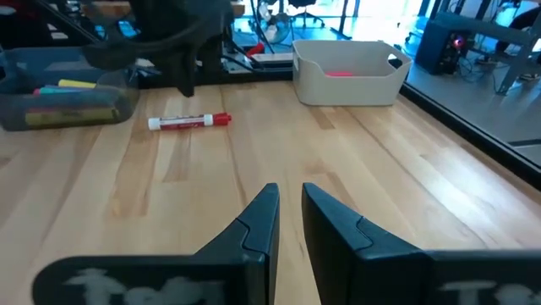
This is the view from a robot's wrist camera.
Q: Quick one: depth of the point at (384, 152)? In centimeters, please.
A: 38 centimeters
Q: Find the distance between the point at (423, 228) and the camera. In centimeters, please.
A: 28 centimeters
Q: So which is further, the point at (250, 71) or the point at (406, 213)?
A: The point at (250, 71)
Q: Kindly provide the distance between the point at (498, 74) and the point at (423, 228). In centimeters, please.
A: 365 centimeters
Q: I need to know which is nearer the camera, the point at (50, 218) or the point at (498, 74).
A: The point at (50, 218)
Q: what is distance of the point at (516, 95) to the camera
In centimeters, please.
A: 264 centimeters
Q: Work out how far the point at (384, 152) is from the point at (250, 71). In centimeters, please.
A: 32 centimeters
